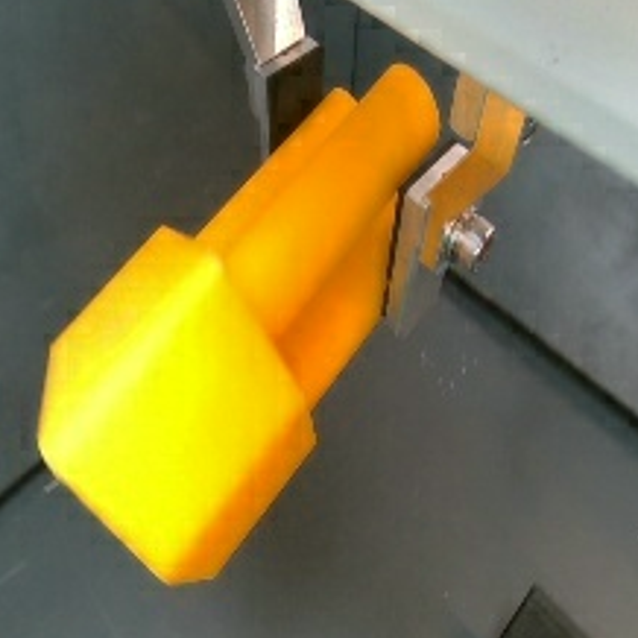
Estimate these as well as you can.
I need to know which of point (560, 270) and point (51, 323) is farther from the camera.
Point (560, 270).
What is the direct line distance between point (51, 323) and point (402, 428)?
Around 19.4 centimetres.
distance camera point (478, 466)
Around 25.0 centimetres.
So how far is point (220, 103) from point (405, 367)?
Around 16.9 centimetres.
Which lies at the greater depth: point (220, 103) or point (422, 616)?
Point (220, 103).
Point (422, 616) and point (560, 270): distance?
Around 17.4 centimetres.
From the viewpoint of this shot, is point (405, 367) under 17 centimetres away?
No.
